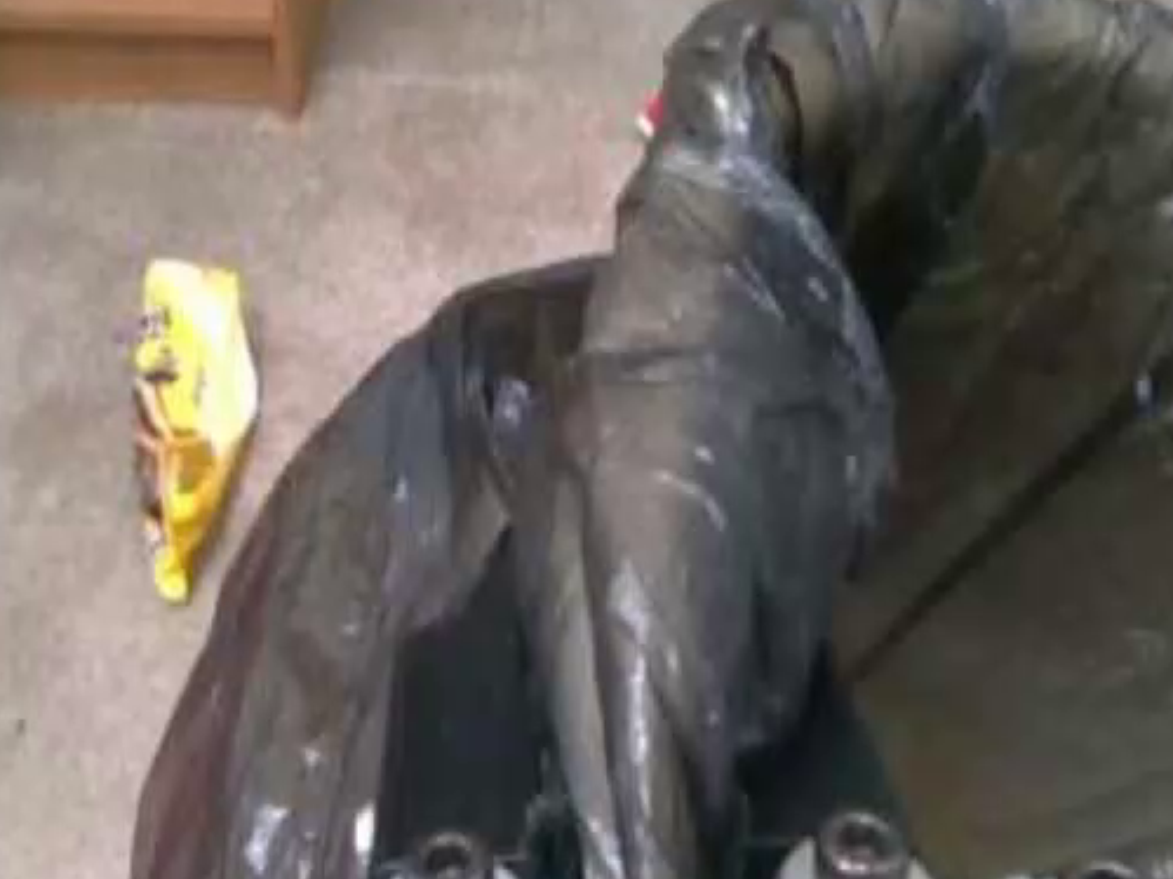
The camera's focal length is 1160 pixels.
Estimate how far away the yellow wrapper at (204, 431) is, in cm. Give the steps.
Real span ≈ 7.7 cm
Endpoints: (137, 431), (250, 431)
Apparent span = 250 − 137 = 113 px
Distance from the camera = focal length × real span / apparent span = 1160 × 7.7 / 113 = 79.0 cm
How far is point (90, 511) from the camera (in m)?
0.760
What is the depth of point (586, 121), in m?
1.006
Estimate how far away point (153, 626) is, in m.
0.703
